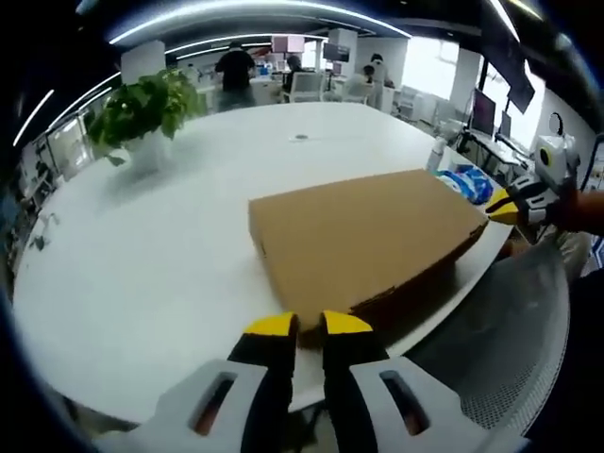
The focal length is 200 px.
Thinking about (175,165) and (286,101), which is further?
(286,101)

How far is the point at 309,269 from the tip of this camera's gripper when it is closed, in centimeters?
3.5

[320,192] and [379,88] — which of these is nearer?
[320,192]

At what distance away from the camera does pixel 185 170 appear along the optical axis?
44.7cm

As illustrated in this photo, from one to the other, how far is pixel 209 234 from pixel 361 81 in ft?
10.58

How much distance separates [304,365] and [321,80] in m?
2.98

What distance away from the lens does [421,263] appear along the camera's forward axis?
6.25 inches

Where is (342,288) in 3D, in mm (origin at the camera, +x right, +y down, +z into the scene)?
(24, 46, 140)

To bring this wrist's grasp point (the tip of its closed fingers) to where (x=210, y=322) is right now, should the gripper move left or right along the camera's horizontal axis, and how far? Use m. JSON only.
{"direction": "left", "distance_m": 0.119}

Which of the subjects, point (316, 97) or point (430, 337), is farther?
point (316, 97)

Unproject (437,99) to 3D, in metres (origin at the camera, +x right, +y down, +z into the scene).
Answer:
(3.050, -2.985, 3.315)

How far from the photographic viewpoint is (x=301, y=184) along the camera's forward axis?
41.0 centimetres

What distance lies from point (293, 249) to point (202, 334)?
6.36 inches

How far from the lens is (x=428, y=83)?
3.31 metres

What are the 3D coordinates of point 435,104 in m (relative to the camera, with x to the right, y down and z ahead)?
(3.032, -2.898, 3.427)

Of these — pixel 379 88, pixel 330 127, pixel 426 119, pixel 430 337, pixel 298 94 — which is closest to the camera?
pixel 430 337

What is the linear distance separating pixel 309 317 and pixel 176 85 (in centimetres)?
63.7

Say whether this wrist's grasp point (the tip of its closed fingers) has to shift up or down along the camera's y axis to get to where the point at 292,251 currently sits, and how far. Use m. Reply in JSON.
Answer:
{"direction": "up", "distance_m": 0.027}

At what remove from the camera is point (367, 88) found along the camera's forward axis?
2570 mm

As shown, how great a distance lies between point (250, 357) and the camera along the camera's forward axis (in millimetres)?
66

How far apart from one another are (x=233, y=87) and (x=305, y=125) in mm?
2319

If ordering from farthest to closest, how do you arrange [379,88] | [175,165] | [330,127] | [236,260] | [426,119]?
[426,119]
[379,88]
[330,127]
[175,165]
[236,260]

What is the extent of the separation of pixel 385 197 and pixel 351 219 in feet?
0.20

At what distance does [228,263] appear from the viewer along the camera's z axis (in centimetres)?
26.6

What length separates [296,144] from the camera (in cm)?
55.4

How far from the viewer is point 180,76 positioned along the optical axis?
380 mm

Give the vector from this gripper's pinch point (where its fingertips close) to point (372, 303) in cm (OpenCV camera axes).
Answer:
(5.0, 0.8, 1.2)
